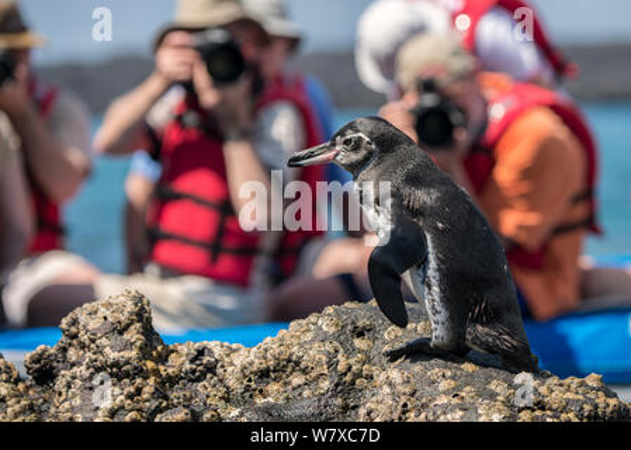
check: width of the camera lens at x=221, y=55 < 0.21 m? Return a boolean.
True
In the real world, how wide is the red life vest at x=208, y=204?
Roughly 0.43 m.
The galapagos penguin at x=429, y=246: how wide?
Roughly 0.19 m.
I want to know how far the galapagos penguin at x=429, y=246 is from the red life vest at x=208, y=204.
Roughly 1.61 m.
